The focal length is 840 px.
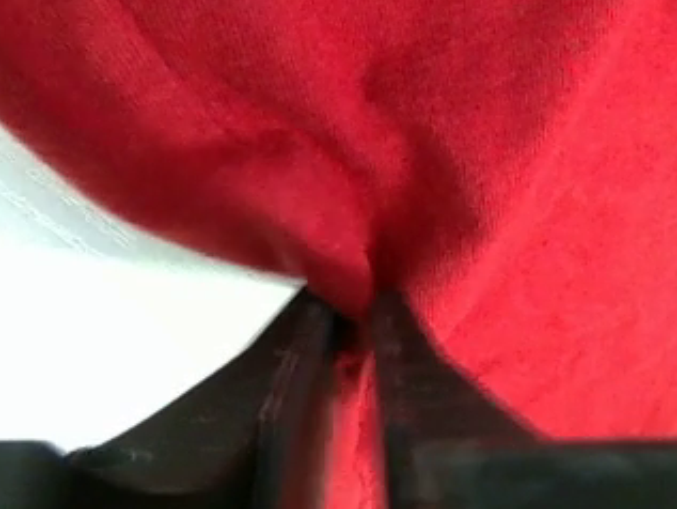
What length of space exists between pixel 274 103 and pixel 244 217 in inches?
0.78

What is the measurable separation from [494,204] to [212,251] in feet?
0.16

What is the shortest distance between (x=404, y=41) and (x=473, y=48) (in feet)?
0.04

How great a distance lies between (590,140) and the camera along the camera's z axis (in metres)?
0.16

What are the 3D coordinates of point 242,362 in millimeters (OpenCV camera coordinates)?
(-12, 13, 105)

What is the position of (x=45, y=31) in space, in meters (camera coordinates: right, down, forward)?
(-0.035, -0.027, 0.100)

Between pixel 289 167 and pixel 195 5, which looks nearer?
pixel 195 5

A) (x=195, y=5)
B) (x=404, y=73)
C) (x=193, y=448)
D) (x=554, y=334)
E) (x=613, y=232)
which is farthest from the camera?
(x=554, y=334)

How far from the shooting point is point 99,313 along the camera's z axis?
0.14 m

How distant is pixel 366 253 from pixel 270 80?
0.137 feet

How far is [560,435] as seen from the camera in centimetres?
24.3

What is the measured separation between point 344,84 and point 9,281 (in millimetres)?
57

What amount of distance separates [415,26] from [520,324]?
9.3cm

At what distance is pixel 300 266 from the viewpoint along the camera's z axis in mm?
142

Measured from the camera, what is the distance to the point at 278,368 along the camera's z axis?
4.02 inches

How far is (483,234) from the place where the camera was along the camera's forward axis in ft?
0.48

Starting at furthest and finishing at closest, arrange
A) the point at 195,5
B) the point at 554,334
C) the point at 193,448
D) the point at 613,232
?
the point at 554,334 → the point at 613,232 → the point at 195,5 → the point at 193,448

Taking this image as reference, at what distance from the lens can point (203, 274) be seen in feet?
0.47

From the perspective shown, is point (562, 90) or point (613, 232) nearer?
point (562, 90)

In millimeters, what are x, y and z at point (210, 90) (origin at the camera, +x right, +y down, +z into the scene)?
(-18, -23, 116)

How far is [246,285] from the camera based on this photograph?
14.9 centimetres

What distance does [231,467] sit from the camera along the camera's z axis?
0.232 ft

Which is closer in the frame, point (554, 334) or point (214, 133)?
point (214, 133)
